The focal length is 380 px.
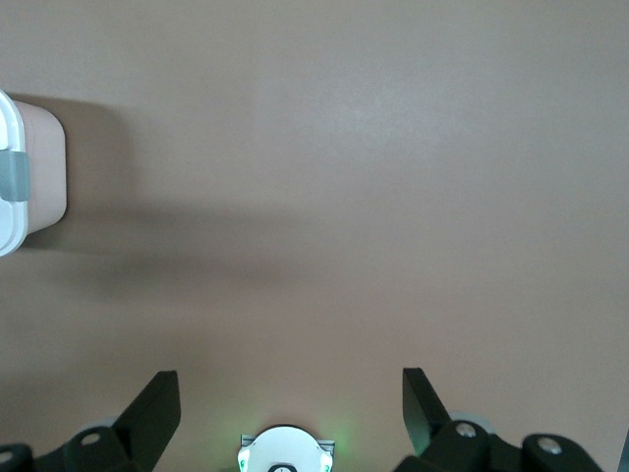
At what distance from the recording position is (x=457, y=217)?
2.165ft

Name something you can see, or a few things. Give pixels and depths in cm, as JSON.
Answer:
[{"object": "box", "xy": [40, 167], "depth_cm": 54.3}]

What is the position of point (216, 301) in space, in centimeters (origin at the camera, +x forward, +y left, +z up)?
(69.2, 18.2, -11.6)

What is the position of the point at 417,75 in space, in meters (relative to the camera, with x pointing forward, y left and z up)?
(0.609, -0.162, 0.261)

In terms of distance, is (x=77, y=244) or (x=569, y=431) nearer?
(x=77, y=244)

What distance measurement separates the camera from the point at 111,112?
0.620 metres

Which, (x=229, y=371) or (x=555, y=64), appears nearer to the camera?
(x=555, y=64)

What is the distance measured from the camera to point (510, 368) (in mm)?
723

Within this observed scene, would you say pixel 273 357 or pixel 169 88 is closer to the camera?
pixel 169 88

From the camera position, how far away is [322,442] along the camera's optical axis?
759mm

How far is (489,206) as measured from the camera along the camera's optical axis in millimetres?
656

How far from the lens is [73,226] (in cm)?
66.1

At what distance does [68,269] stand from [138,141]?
0.269m

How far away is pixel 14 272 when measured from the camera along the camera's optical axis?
679mm

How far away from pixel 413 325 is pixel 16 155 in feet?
2.183

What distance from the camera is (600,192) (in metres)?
0.650

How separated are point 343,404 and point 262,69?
2.052 ft

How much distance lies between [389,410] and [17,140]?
0.750m
